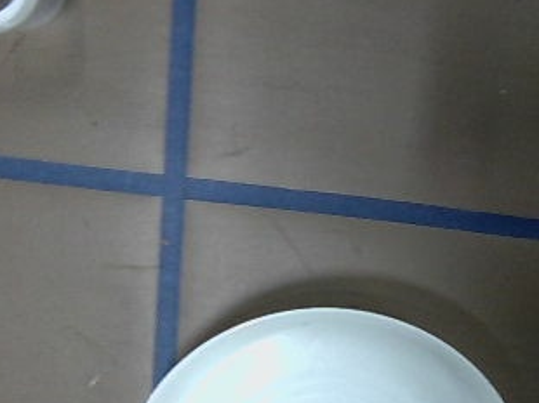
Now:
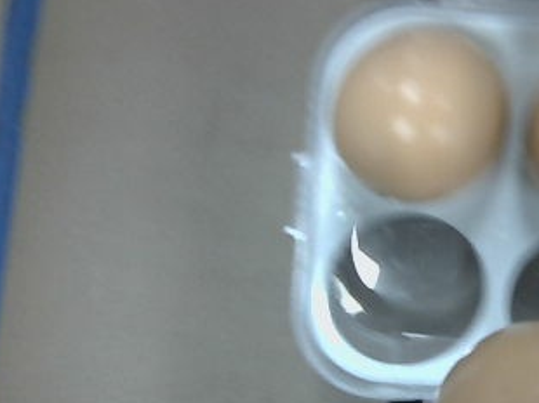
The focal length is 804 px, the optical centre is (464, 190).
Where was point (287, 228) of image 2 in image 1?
out of view
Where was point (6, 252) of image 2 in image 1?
out of view
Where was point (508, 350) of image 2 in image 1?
out of view
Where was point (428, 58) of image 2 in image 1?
out of view
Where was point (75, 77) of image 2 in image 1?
out of view
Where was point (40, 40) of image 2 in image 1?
out of view
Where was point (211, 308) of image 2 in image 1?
out of view
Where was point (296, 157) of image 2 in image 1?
out of view
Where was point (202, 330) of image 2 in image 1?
out of view
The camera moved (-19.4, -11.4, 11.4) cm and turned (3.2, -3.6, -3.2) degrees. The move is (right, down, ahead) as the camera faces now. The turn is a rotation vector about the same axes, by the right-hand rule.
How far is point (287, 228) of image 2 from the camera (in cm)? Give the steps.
Same point in image 1: out of view, so can't triangulate
Estimated depth ≈ 23.6 cm
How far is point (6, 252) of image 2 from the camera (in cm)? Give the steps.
Same point in image 1: out of view, so can't triangulate
Estimated depth ≈ 23.8 cm
